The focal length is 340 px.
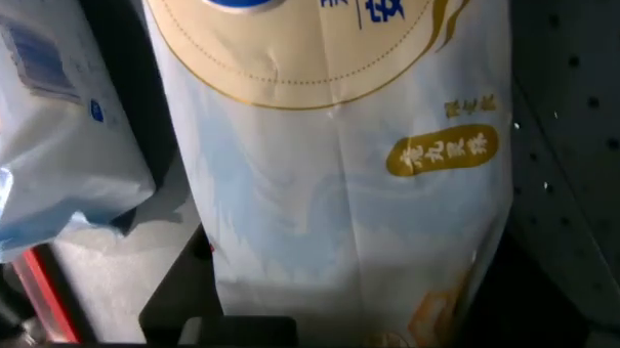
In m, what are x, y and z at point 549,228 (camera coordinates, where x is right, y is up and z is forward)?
(0.159, -0.037, 0.227)

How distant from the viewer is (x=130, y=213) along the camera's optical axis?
0.202 metres

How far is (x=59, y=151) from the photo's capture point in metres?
0.124

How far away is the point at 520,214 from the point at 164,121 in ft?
0.811

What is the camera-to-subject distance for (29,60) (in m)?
0.123

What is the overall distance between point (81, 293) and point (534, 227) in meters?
0.287

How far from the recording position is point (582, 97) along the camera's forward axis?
180mm

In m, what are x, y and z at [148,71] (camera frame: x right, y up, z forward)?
(-0.099, 0.063, 0.210)

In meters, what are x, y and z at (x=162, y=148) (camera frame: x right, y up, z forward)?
(-0.090, 0.015, 0.209)

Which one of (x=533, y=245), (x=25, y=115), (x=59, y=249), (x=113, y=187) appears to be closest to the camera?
(x=25, y=115)

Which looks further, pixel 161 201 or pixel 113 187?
pixel 161 201

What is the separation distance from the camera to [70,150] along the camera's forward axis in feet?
0.420

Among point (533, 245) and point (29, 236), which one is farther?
point (533, 245)

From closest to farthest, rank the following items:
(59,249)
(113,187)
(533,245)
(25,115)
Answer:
(25,115), (113,187), (59,249), (533,245)

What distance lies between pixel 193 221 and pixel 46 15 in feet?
0.398

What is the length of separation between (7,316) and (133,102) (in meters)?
0.135

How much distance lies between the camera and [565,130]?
0.632ft

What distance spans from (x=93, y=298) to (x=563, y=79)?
285 mm

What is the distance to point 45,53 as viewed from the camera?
0.425ft

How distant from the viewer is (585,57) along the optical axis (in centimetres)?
17.3

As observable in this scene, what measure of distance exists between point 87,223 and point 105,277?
4.6 cm

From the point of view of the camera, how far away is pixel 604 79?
170mm

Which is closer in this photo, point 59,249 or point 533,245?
point 59,249
